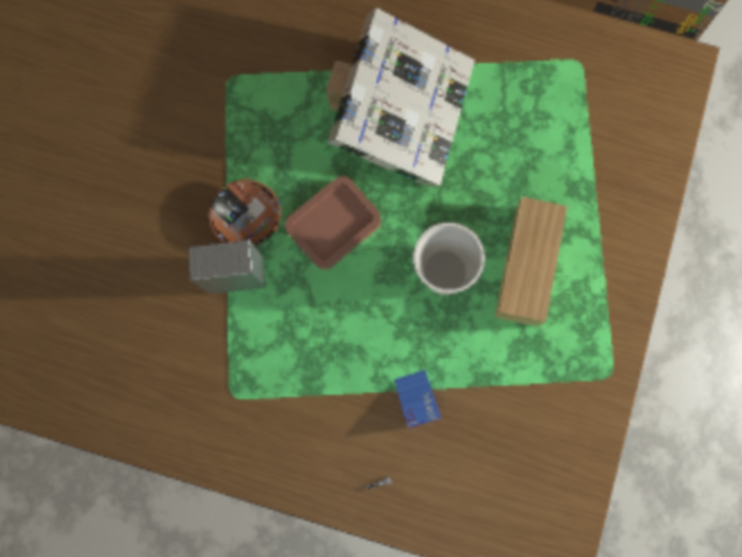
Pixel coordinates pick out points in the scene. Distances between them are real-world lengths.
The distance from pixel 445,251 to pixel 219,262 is 284 mm.
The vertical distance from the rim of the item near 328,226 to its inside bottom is 11 mm.
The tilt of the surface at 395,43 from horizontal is 30 degrees.
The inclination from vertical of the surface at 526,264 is 90 degrees.
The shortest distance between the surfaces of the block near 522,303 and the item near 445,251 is 36 mm.
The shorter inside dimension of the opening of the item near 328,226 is 64 mm.
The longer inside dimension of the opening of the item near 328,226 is 87 mm.
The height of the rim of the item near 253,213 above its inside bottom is 18 mm.
